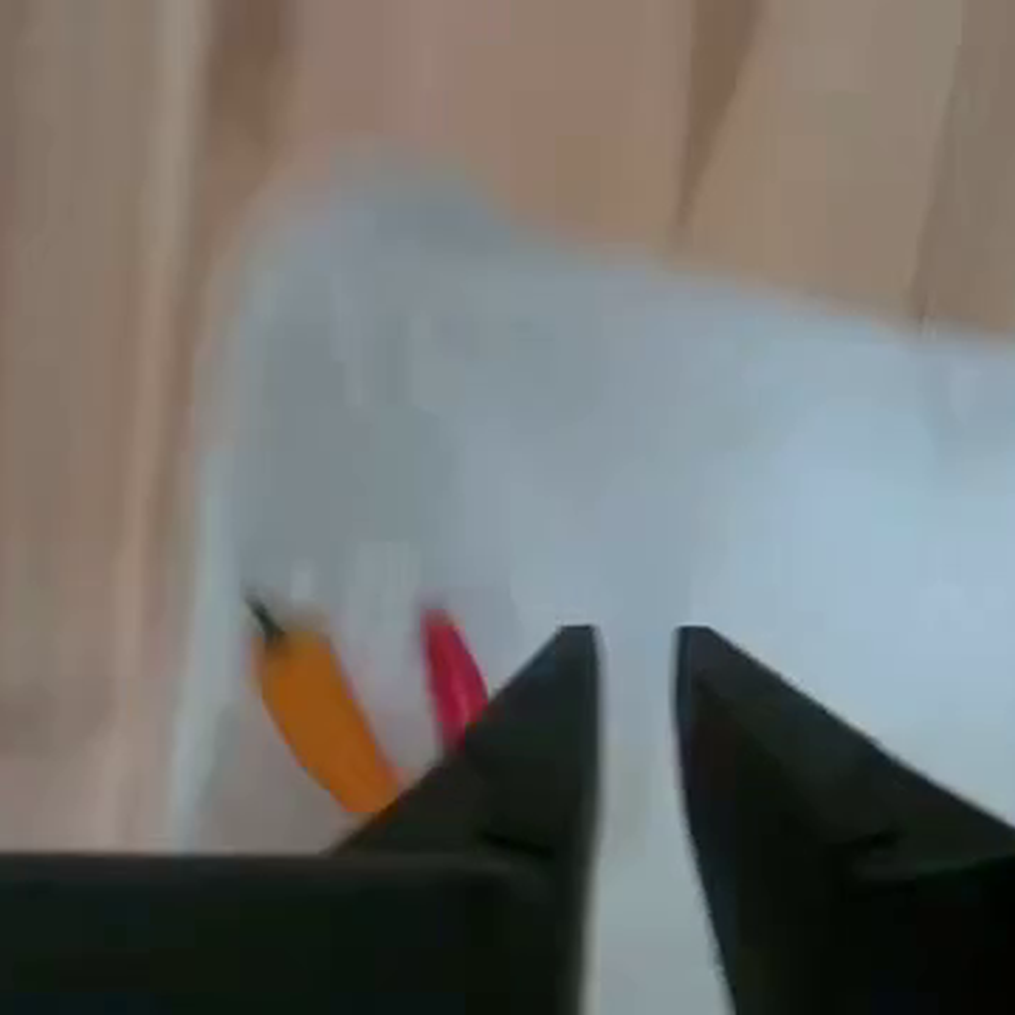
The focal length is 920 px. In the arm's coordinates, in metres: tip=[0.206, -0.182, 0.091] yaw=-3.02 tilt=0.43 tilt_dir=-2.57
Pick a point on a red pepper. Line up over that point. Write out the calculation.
Red pepper: at (458, 678)
Spot straight below the gripper: (435, 534)
Error right in the image: about 0.003 m
Error up in the image: about -0.033 m
Image right, in the arm's axes = (cos(yaw), sin(yaw)) = (cos(-3.02), sin(-3.02)) = (-0.993, -0.121)
Image up, in the arm's axes = (-sin(yaw), cos(yaw)) = (0.121, -0.993)
Move = error right * image right + error up * image up = 0.003 * (-0.993, -0.121) + (-0.033) * (0.121, -0.993) = (-0.007, 0.032) m
New position = tip + move = (0.206, -0.182) + (-0.007, 0.032) = (0.199, -0.150) m
Length of the move = sqrt((-0.007)^2 + 0.032^2) = 0.033 m
Lined up already (within 0.02 m)? 0.033 >= 0.02, so no
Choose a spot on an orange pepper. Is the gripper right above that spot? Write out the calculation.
Orange pepper: at (322, 714)
Spot straight below the gripper: (435, 534)
Error right in the image: about -0.026 m
Error up in the image: about -0.038 m
Image right, in the arm's axes = (cos(yaw), sin(yaw)) = (cos(-3.02), sin(-3.02)) = (-0.993, -0.121)
Image up, in the arm's axes = (-sin(yaw), cos(yaw)) = (0.121, -0.993)
Move = error right * image right + error up * image up = -0.026 * (-0.993, -0.121) + (-0.038) * (0.121, -0.993) = (0.021, 0.041) m
New position = tip + move = (0.206, -0.182) + (0.021, 0.041) = (0.227, -0.141) m
Length of the move = sqrt(0.021^2 + 0.041^2) = 0.046 m
Lined up (within 0.02 m)? 0.046 >= 0.02, so no
